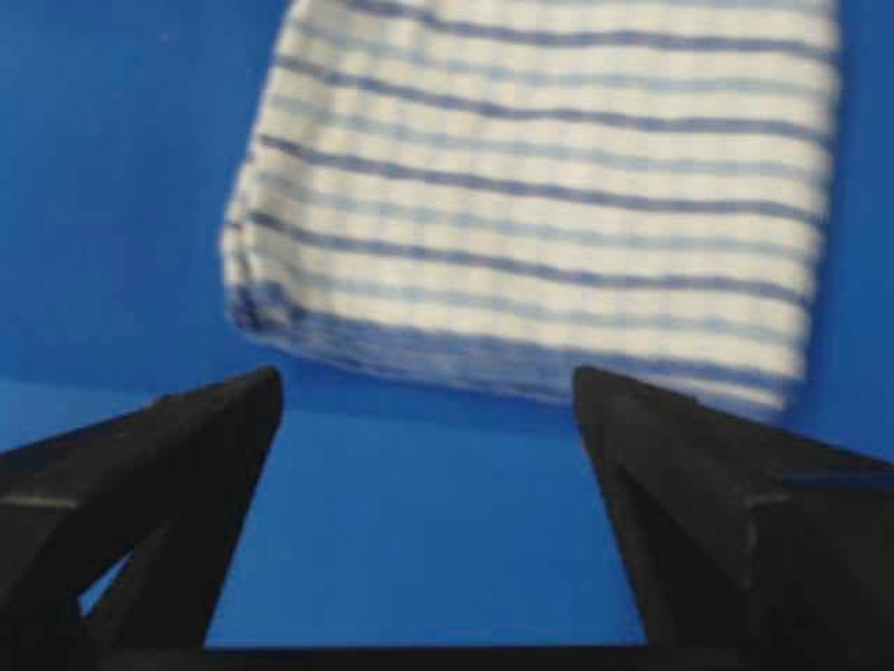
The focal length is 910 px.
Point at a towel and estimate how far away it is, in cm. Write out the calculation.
Location: (495, 196)
Endpoints: (244, 163), (826, 212)
Size in pixels = √((826 − 244)² + (212 − 163)²) = 584 px
True size ≈ 18.3 cm
Distance from the camera = focal length × true size / size in pixels = 910 × 18.3 / 584 = 28.5 cm
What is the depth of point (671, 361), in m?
0.273
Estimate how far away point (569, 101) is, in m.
0.298
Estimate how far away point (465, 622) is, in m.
0.268
